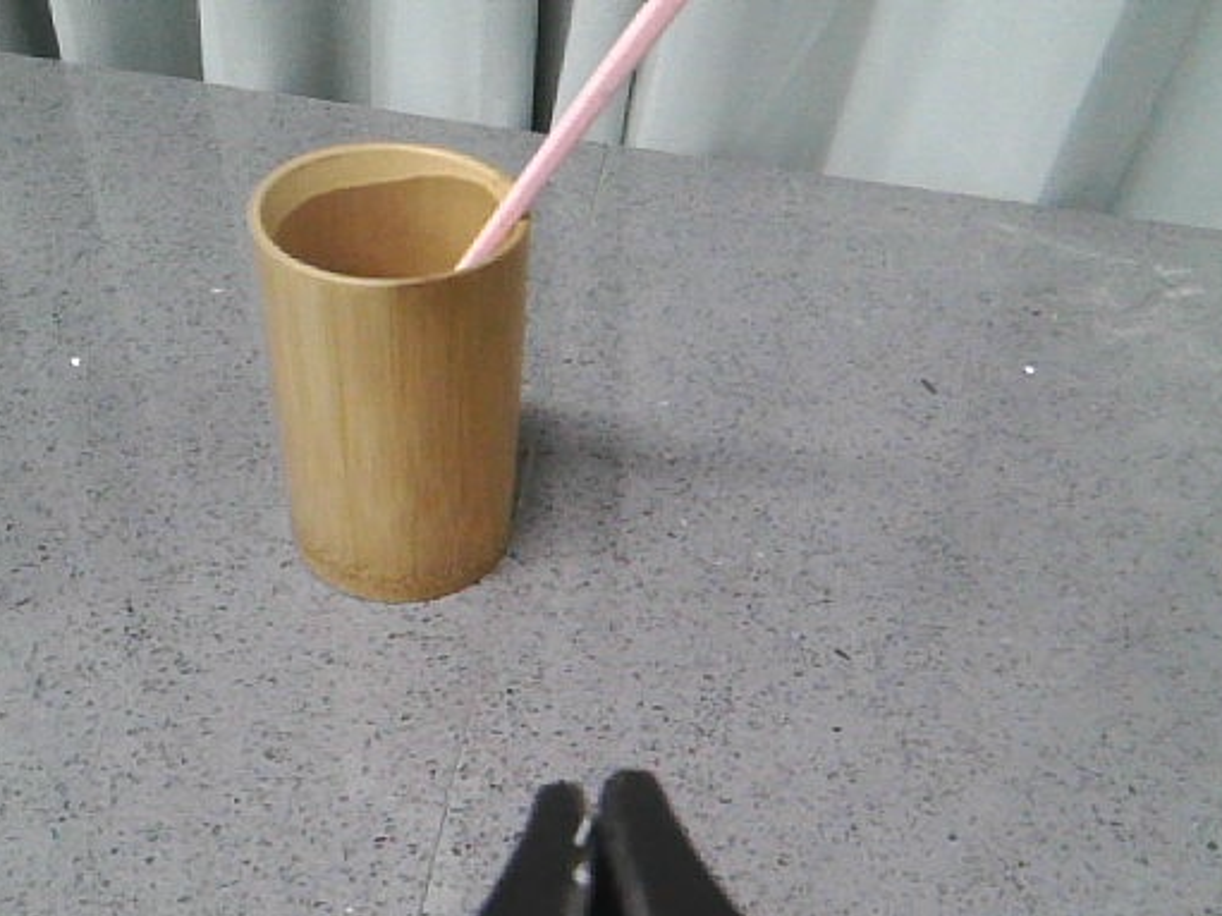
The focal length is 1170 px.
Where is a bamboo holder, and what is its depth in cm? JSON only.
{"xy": [393, 345], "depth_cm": 33.0}
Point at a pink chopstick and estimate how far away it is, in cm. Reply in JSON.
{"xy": [575, 132], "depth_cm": 30.6}
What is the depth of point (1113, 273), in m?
0.620
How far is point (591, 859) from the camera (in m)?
0.095
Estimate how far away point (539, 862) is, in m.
0.094
